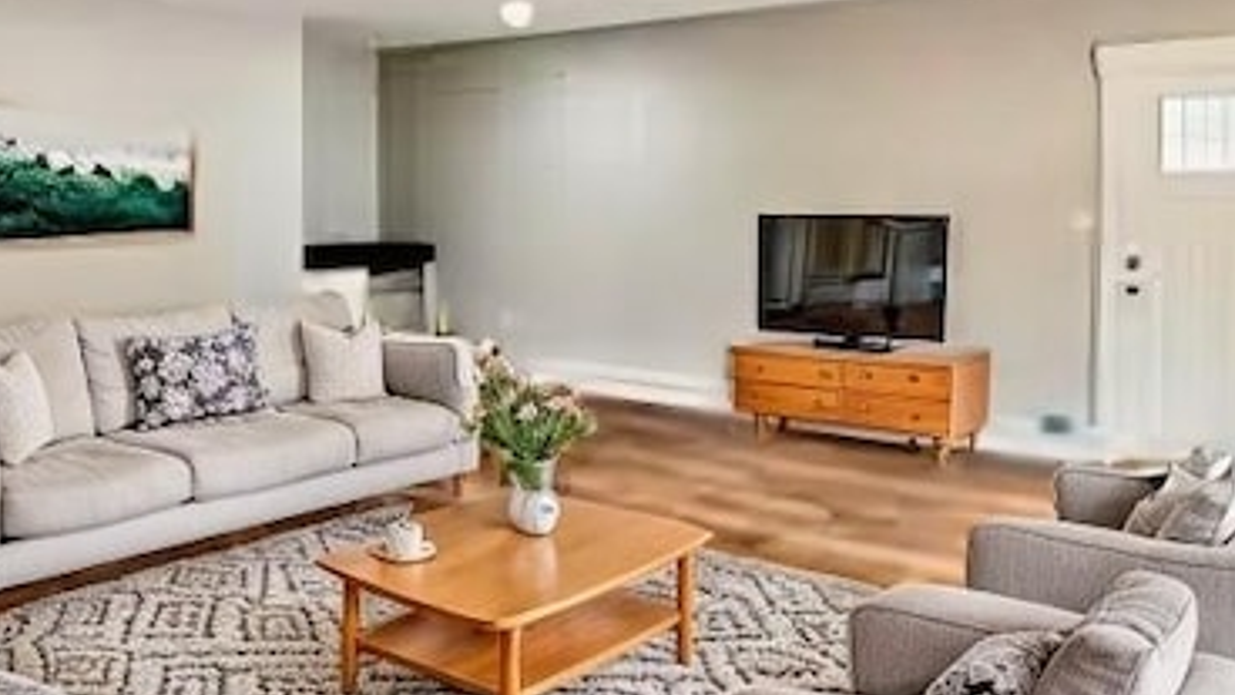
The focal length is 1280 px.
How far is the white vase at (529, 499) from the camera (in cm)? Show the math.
Edge pixels: (535, 462), (535, 538)
Real size ~ 23.5 cm
Apparent size = 538 - 462 = 76 px
Distance = focal length * real size / apparent size = 1280 * 23.5 / 76 = 395.8 cm
